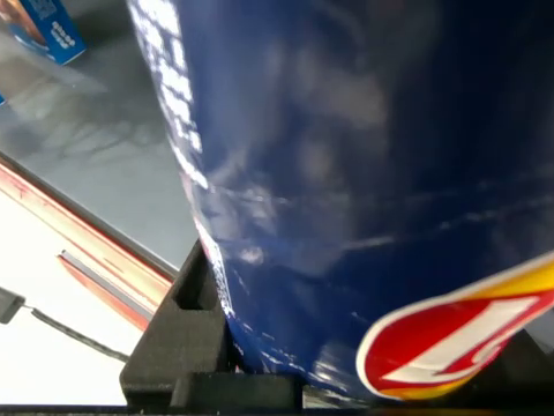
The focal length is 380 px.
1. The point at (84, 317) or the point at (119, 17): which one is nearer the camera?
point at (119, 17)
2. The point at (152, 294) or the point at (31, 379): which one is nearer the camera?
point at (152, 294)
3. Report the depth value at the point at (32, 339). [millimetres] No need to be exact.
1187
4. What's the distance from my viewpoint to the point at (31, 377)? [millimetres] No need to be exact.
1146
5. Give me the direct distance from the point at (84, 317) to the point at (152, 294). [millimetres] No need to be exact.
1060
